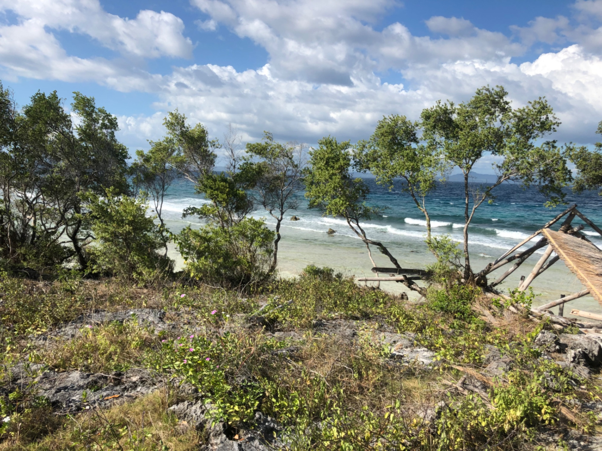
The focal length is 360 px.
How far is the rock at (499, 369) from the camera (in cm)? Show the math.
Opposite edges: (484, 369), (510, 367)
Actual size ≈ 39.0 cm
Size in pixels = sqrt((510 - 484)^2 + (369 - 367)^2) = 26 px
Depth = focal length * actual size / size in pixels = 360 * 39.0 / 26 = 540.0 cm
